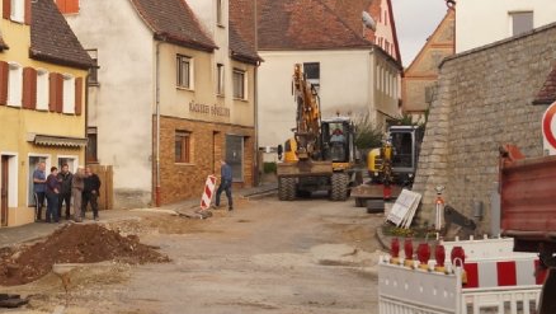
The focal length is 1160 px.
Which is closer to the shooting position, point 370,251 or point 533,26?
point 370,251

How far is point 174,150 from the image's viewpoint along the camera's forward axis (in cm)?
4313

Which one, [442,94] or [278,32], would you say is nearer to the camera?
[442,94]

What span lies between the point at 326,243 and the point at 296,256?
315 centimetres

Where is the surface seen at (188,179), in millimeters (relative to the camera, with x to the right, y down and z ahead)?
(-3386, 865, 44025)

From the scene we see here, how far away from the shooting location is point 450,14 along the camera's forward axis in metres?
75.8

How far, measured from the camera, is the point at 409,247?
448 inches

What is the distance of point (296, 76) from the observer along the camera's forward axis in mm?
43642

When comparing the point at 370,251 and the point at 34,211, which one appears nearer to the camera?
the point at 370,251

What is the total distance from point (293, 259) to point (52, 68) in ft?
47.1

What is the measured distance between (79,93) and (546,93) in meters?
19.5

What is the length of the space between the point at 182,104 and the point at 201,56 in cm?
268

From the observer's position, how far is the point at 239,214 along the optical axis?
124ft

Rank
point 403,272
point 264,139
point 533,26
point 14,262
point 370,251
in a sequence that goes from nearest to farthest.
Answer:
point 403,272 → point 14,262 → point 370,251 → point 533,26 → point 264,139

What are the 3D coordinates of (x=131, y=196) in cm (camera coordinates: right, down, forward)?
(-526, 141, 4174)

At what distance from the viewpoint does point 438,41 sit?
7670 cm

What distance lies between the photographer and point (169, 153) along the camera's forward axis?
4267cm

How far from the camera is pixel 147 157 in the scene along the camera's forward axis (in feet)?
137

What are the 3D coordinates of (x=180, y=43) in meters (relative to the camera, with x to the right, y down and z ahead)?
(-3.65, -4.25, 43.82)

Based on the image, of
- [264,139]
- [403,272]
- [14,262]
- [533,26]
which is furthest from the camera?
[264,139]

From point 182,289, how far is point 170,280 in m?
1.44

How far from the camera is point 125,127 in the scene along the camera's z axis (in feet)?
138

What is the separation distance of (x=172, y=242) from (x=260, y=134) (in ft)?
98.0
